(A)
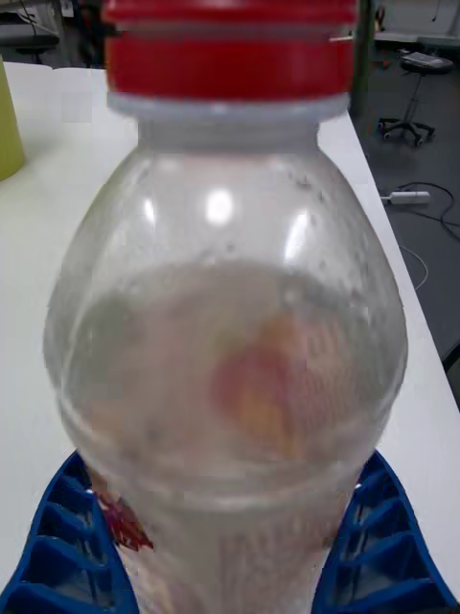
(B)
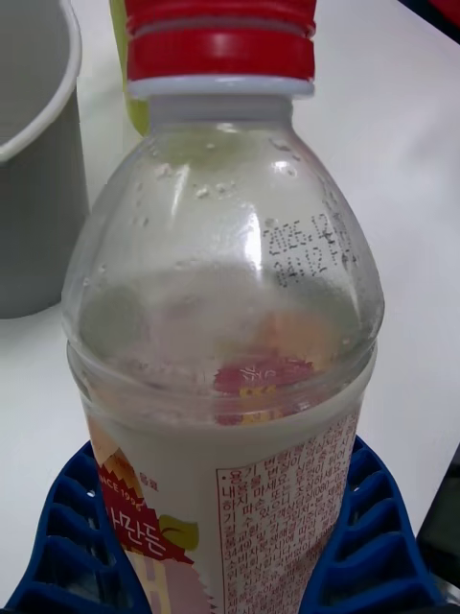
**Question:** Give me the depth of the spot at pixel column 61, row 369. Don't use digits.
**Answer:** Fourteen inches

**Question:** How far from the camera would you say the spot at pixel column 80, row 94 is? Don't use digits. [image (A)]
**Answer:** Twenty-six inches

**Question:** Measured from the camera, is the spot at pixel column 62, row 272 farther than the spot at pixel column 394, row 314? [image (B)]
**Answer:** No

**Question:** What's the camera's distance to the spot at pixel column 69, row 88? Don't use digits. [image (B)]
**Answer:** Eight inches

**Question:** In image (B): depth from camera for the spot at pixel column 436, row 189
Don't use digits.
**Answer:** Twenty-one inches

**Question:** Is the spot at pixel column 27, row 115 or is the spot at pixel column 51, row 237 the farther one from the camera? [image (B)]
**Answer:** The spot at pixel column 27, row 115

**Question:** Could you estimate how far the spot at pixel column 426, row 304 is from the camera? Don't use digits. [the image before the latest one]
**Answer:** Sixty inches

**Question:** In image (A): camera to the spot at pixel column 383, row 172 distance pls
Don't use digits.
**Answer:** Ninety-three inches

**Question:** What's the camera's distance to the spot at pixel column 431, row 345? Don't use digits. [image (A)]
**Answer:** Eleven inches

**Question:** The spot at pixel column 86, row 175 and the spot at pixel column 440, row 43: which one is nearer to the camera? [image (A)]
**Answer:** The spot at pixel column 86, row 175

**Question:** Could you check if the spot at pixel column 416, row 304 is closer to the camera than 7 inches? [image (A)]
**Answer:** No

